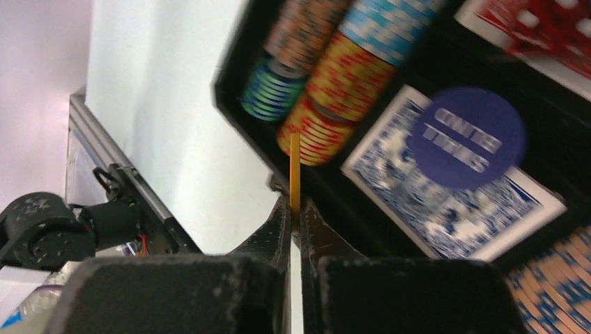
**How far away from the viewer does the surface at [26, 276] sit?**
328 mm.

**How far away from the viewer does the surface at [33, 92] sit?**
525 mm.

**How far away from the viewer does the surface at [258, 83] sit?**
205 mm.

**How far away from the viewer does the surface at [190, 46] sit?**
318 mm.

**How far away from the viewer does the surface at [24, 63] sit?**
494 mm.

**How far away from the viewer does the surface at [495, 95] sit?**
126 mm.

